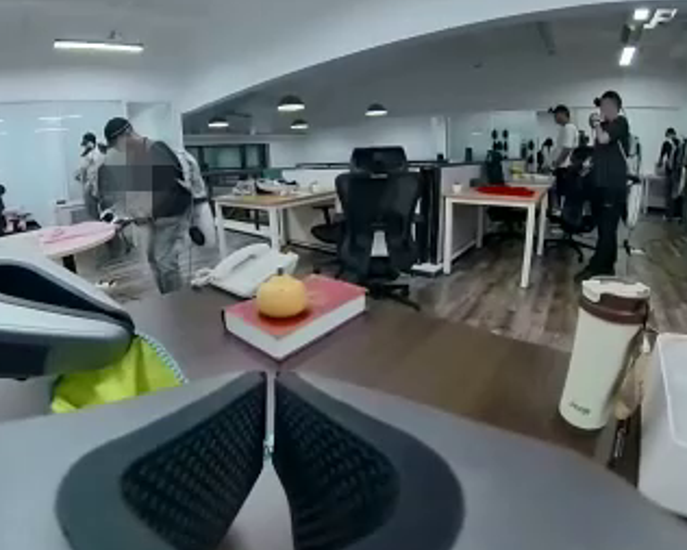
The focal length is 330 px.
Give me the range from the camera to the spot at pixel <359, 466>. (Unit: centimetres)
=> 7.9 cm.
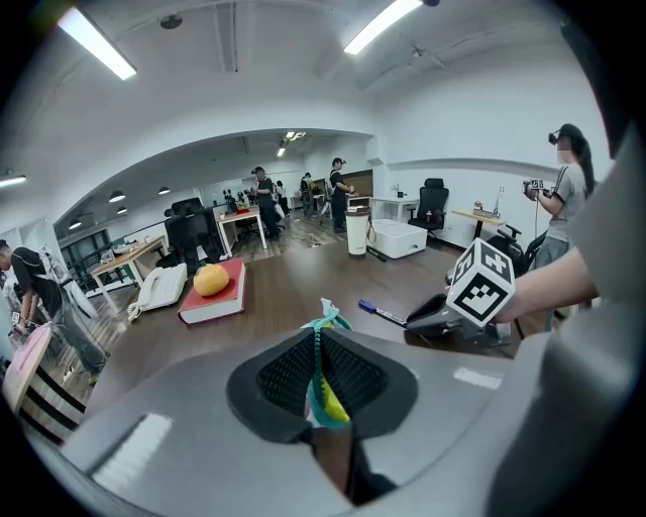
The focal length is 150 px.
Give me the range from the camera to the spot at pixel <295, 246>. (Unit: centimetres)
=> 286.2 cm.
